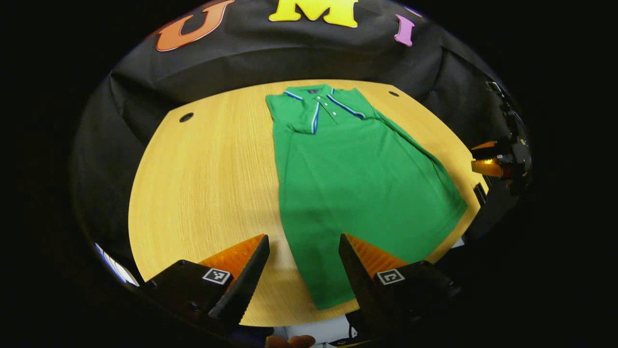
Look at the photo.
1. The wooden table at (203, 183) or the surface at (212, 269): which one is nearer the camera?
surface at (212, 269)
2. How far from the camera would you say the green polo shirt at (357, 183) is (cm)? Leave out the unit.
23.7
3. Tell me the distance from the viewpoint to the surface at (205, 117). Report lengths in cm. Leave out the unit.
35.7
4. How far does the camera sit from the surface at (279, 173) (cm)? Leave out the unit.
24.3
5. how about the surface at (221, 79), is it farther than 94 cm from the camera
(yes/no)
No.
